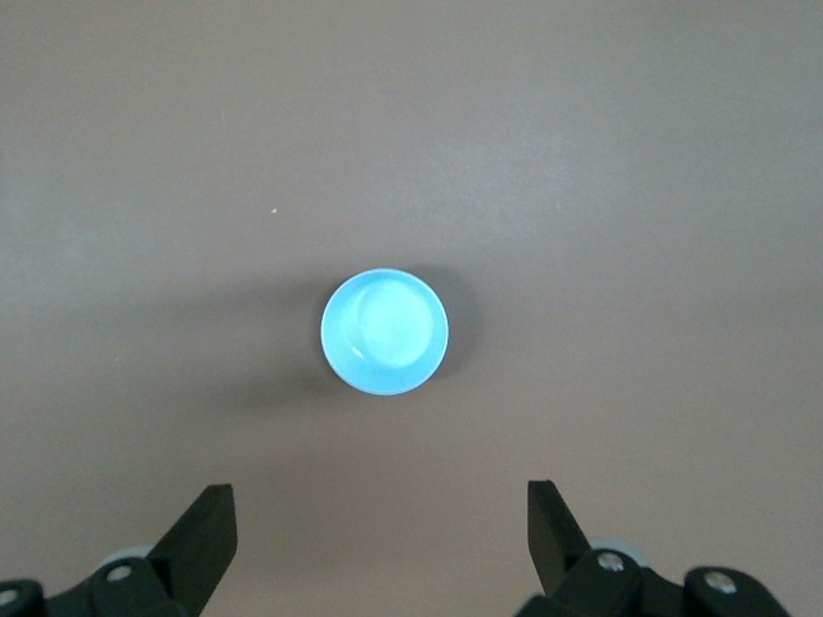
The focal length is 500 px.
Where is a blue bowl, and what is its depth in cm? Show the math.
Pixel: (383, 327)
Edge pixels: (322, 331), (448, 331)
Apparent size = 448 − 322 = 126 px
Physical size ≈ 12.4 cm
Distance from the camera = focal length × physical size / apparent size = 500 × 12.4 / 126 = 49.2 cm
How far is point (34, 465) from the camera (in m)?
0.535
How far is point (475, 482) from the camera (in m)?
0.535
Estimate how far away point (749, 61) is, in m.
0.469
